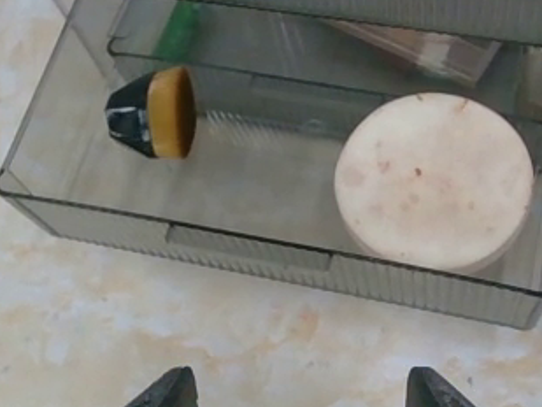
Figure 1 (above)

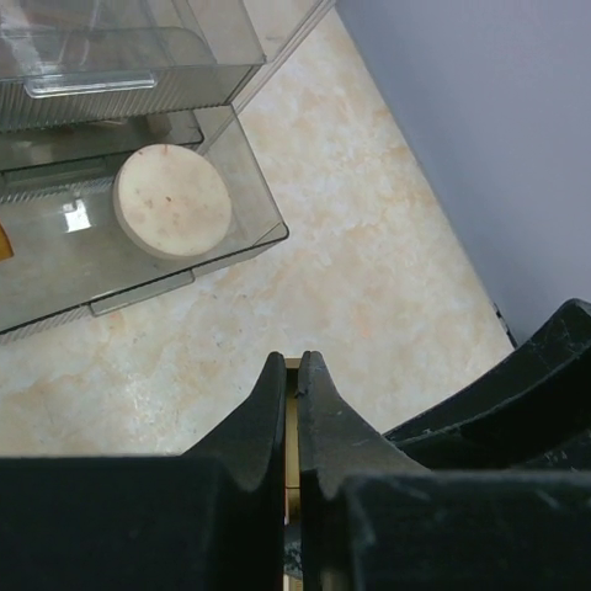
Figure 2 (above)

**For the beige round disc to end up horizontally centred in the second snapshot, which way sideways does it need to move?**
right

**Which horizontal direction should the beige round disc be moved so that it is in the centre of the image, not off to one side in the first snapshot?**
left

